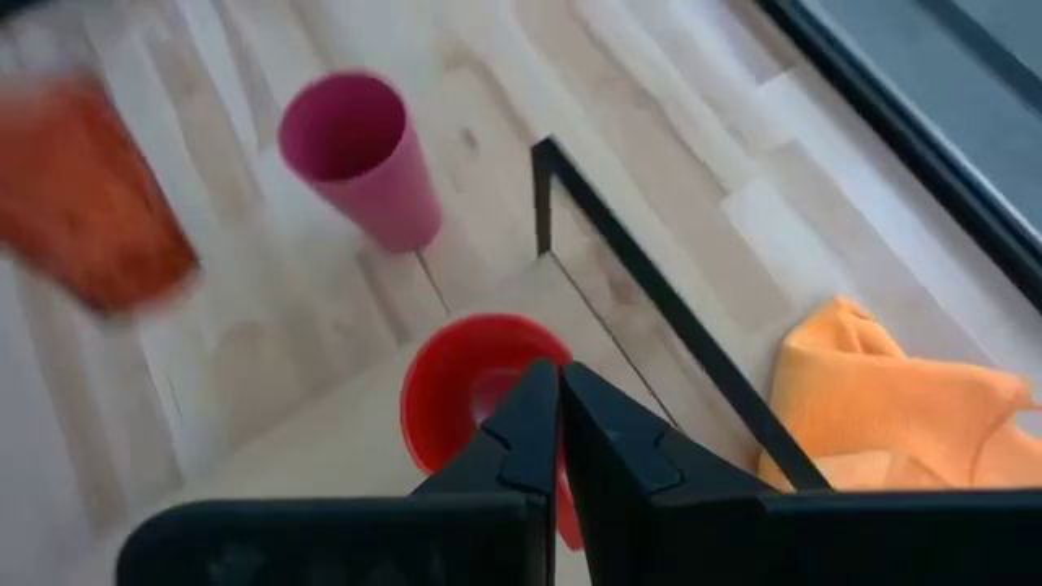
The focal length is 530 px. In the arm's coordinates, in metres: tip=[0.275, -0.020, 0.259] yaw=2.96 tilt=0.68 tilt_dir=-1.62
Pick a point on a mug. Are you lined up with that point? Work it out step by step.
Mug: pixel (481, 391)
Where the gripper would land if lowered straight down: (577, 439)
Gap right in the image ≈ -0.059 m
Gap up in the image ≈ 0.027 m
Image right, in the arm's axes = (cos(yaw), sin(yaw)) = (cos(2.96), sin(2.96)) = (-0.984, 0.181)
Image up, in the arm's axes = (-sin(yaw), cos(yaw)) = (-0.181, -0.984)
Move = gap right · image right + gap up · image up = -0.059 · (-0.984, 0.181) + 0.027 · (-0.181, -0.984) = (0.053, -0.037) m
Target = tip + move = (0.275, -0.020) + (0.053, -0.037) = (0.328, -0.057) m
Length of the move = √(0.053² + (-0.037)²) = 0.065 m
Lined up (within 0.02 m)? 0.065 ≥ 0.02, so no
